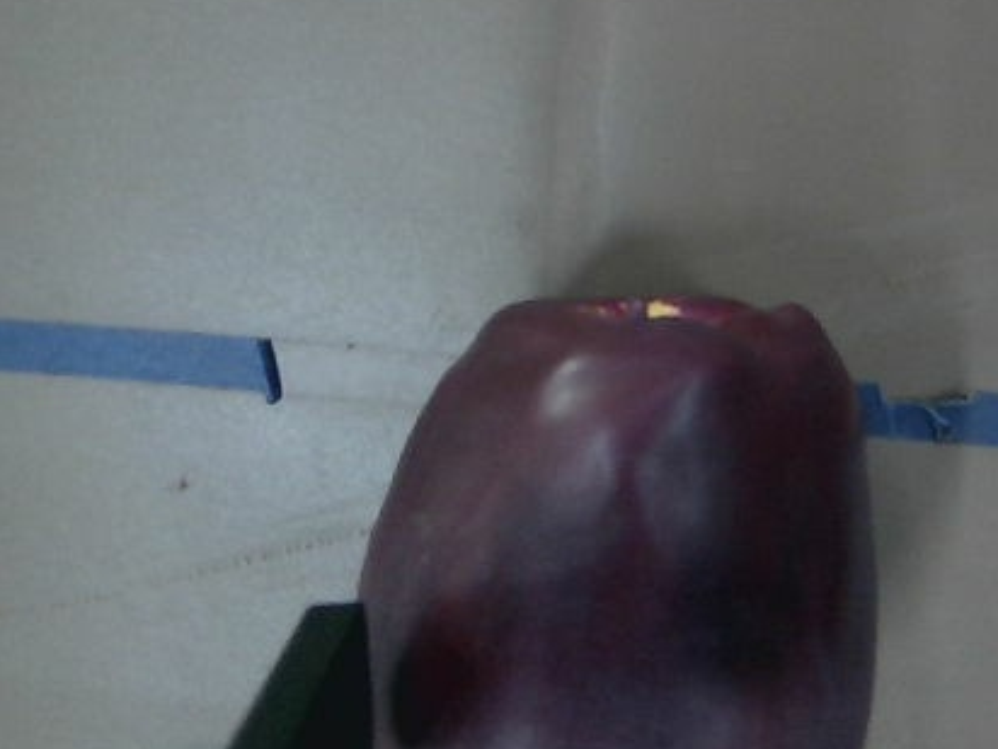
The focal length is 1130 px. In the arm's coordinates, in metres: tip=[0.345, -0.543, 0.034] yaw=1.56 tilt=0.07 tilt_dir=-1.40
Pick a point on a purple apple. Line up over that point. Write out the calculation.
Purple apple: at (618, 573)
Going straight down, the gripper lands at: (703, 624)
Gap right in the picture ~ -0.010 m
Gap up in the picture ~ 0.015 m
Picture right, in the arm's axes = (cos(yaw), sin(yaw)) = (cos(1.56), sin(1.56)) = (0.011, 1.000)
Picture up, in the arm's axes = (-sin(yaw), cos(yaw)) = (-1.000, 0.011)
Move = gap right * picture right + gap up * picture up = -0.010 * (0.011, 1.000) + 0.015 * (-1.000, 0.011) = (-0.015, -0.010) m
New position = tip + move = (0.345, -0.543) + (-0.015, -0.010) = (0.330, -0.553) m
Length of the move = sqrt((-0.015)**2 + (-0.010)**2) = 0.018 m
Lined up before moving (within 0.02 m)? 0.018 < 0.02, so yes
